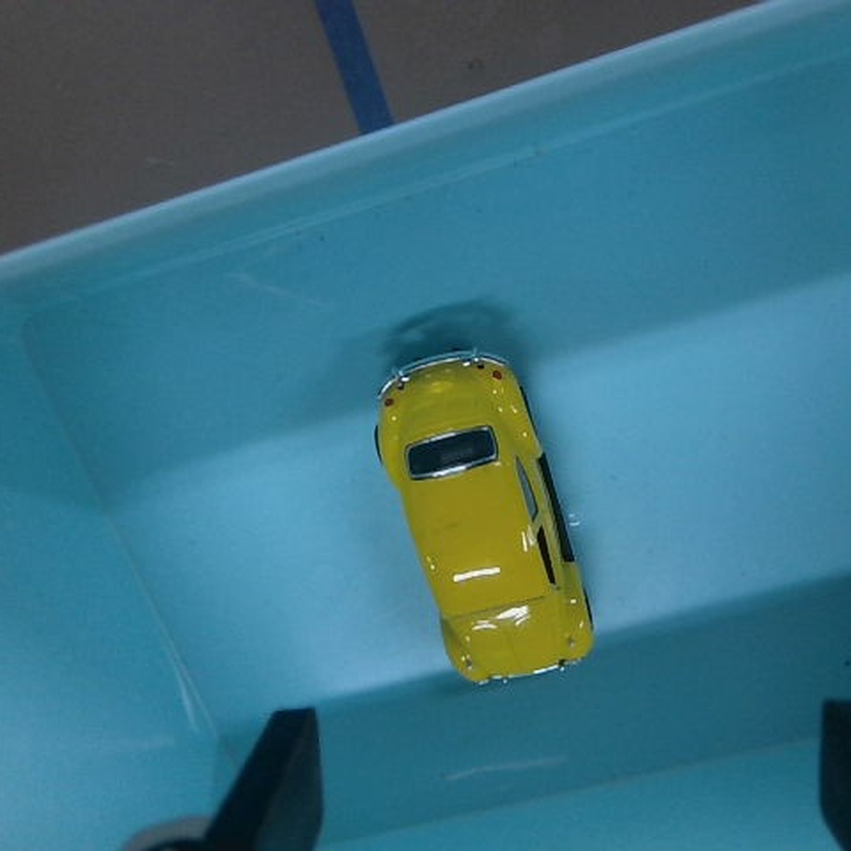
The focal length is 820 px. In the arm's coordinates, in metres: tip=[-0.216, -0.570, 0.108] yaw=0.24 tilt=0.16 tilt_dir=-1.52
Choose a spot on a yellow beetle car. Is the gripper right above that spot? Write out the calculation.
Yellow beetle car: pixel (454, 435)
Where the gripper would land: (552, 544)
Offset right in the image ≈ -0.027 m
Offset up in the image ≈ 0.036 m
Image right, in the arm's axes = (cos(yaw), sin(yaw)) = (cos(0.24), sin(0.24)) = (0.971, 0.238)
Image up, in the arm's axes = (-sin(yaw), cos(yaw)) = (-0.238, 0.971)
Move = offset right × image right + offset up × image up = -0.027 × (0.971, 0.238) + 0.036 × (-0.238, 0.971) = (-0.035, 0.029) m
Goal = tip + move = (-0.216, -0.570) + (-0.035, 0.029) = (-0.251, -0.541) m
Distance to move = √((-0.035)² + 0.029²) = 0.045 m
Lined up (within 0.02 m)? 0.045 ≥ 0.02, so no
